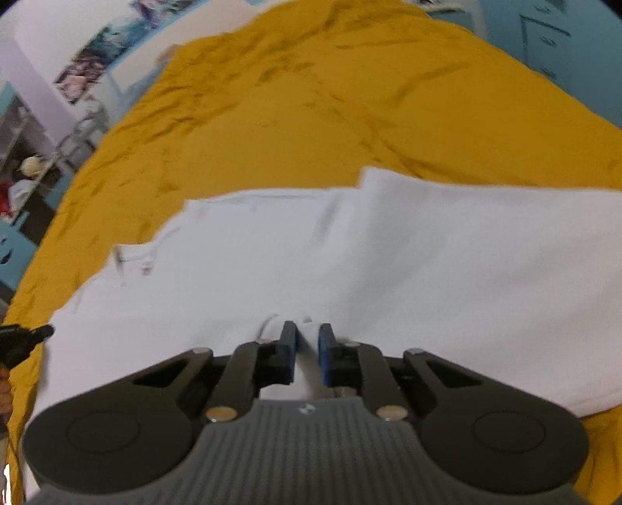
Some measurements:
In this image, which is closer: point column 463, row 258 or point column 281, row 46?
1) point column 463, row 258
2) point column 281, row 46
1) point column 463, row 258
Which one is closer up, point column 163, row 94 or point column 509, row 149?
1) point column 163, row 94
2) point column 509, row 149
2) point column 509, row 149
Give me the direct distance from point column 257, row 13 to point column 463, row 258.
1) 45 cm
2) 171 cm
3) 333 cm
4) 88 cm
2) 171 cm
What's the camera-distance offset of point column 297, row 86 beyond point column 246, row 135?
1) 4 cm
2) 7 cm
2) 7 cm
Could you work out the distance between point column 163, row 94 and point column 281, row 46?
1) 85 cm
2) 38 cm
3) 57 cm
4) 25 cm
3) 57 cm
So how far is point column 509, row 149 from point column 297, row 86?
1) 41 cm
2) 247 cm
3) 136 cm
4) 75 cm
1) 41 cm
